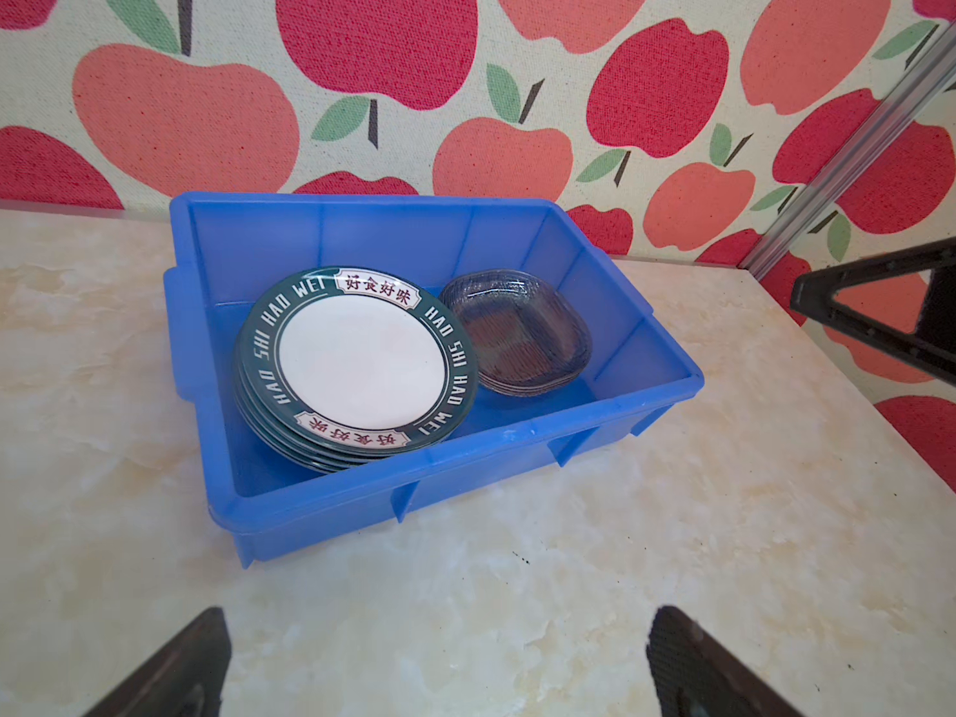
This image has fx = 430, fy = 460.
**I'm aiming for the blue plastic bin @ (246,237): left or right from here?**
left

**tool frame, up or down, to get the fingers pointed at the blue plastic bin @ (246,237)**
up

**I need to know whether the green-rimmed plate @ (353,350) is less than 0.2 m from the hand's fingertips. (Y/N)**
N.

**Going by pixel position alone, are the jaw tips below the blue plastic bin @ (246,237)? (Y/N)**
Y.

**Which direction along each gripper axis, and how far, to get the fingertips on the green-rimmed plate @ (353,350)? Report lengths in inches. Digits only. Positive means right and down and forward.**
[-2.7, 2.2, 10.9]

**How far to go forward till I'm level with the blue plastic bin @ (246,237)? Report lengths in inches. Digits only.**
11.7

